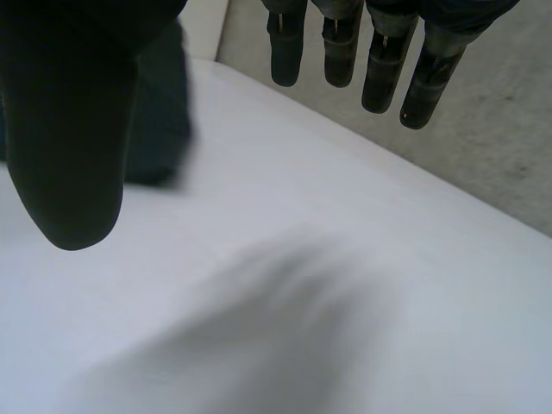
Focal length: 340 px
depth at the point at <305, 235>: 30.4 cm
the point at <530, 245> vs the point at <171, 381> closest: the point at <171, 381>
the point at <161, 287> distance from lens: 20.2 cm
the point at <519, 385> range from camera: 22.8 cm
